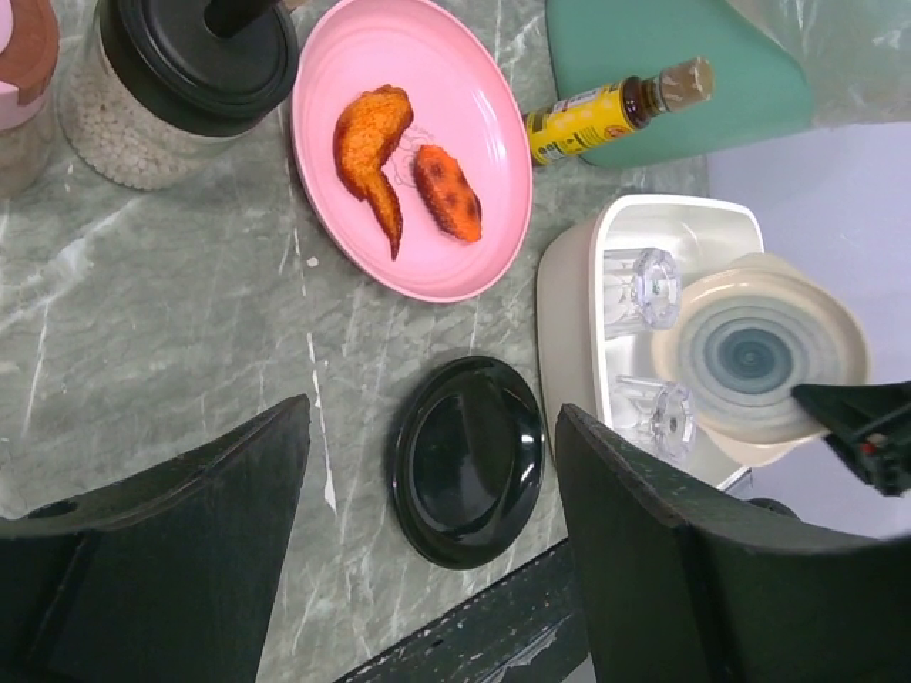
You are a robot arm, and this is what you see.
Would moving right or moving left take the gripper away from the small bottle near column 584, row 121?
left

To bring the small bottle to the black-lidded jar near column 162, row 93, should the robot move it toward the left or the right side of the image?
left

Which is farther from the tips of the gripper's fingers, the pink plate near column 367, row 43 or the pink-lidded jar near column 30, row 36?
pink plate

Is the black plate near column 466, row 468 found to the left or right of the black-lidded jar near column 162, row 93 in this wrist-cam image?
right

